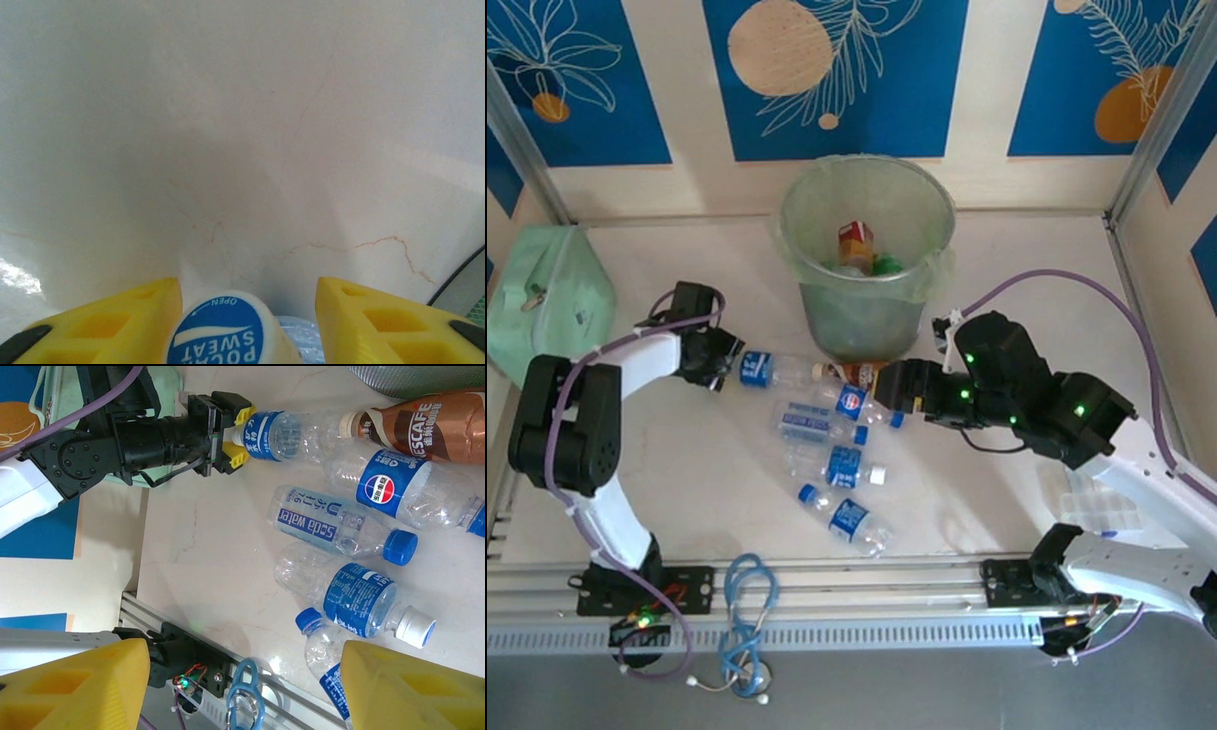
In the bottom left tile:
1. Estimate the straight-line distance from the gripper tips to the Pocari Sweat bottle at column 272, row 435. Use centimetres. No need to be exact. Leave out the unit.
32
